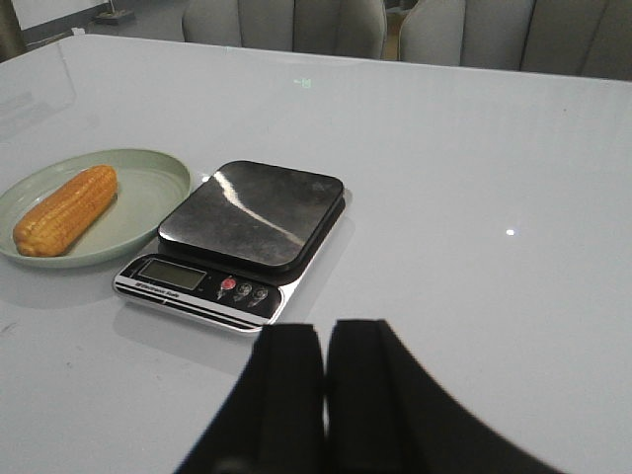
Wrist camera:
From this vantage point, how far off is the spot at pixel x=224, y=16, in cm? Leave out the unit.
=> 123.4
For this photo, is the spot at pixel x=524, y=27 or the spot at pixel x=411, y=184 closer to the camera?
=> spot at pixel x=411, y=184
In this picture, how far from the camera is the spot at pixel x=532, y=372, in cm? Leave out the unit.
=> 35.0
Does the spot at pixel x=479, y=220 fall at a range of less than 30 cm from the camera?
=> nope
